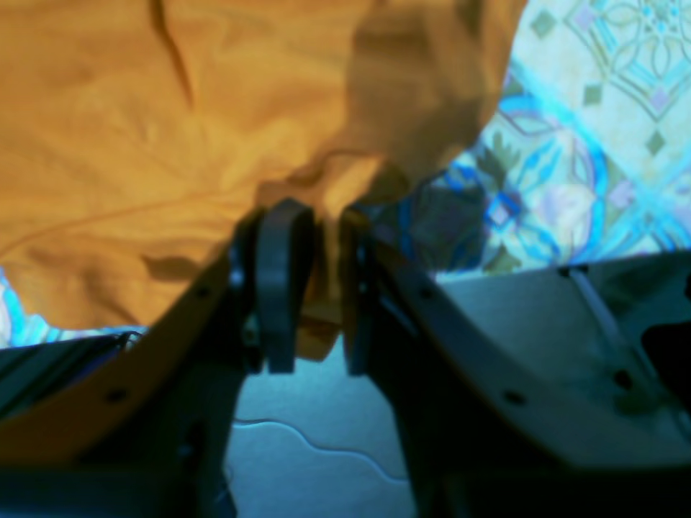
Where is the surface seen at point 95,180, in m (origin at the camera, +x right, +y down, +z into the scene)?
(-0.090, -0.028, 0.134)

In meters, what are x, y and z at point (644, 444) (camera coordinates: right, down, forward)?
(0.038, 0.024, 0.053)

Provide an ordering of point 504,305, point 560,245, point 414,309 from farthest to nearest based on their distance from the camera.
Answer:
point 504,305 → point 560,245 → point 414,309

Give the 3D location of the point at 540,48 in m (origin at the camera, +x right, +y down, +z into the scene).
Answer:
(0.073, -0.080, 0.157)

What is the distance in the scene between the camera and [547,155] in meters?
0.168

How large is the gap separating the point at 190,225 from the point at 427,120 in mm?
93

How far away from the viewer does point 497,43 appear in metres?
0.150

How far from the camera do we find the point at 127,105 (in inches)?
5.17

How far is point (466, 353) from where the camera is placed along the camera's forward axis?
6.9 centimetres

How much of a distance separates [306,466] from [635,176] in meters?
1.052

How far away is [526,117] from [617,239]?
6.8 cm

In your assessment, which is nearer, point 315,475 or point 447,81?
point 447,81

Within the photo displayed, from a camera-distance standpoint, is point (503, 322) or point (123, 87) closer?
point (123, 87)

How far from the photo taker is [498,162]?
6.55 inches

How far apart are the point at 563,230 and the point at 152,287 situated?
0.170 meters

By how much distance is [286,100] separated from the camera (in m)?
0.135

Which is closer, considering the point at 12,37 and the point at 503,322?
the point at 12,37

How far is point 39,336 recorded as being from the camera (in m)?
0.158

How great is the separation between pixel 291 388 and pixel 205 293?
95.3 centimetres

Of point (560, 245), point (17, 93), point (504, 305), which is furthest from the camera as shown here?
point (504, 305)

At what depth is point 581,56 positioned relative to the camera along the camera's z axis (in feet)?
0.525

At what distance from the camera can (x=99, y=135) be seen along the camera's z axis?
0.132 meters

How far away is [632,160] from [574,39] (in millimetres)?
55
